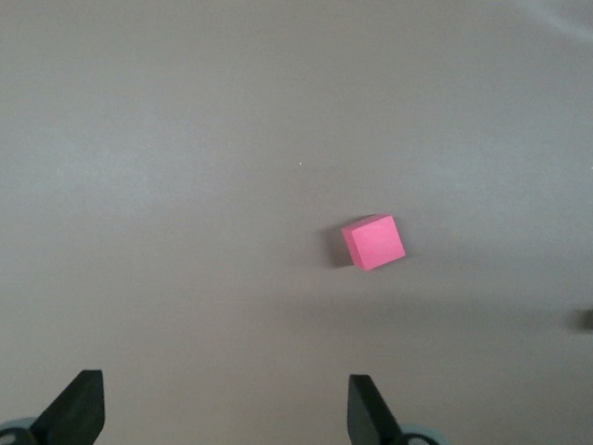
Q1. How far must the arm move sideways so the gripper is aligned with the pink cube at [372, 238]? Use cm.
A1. Right by 17.1 cm

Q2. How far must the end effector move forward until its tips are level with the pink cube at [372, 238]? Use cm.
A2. 40.1 cm

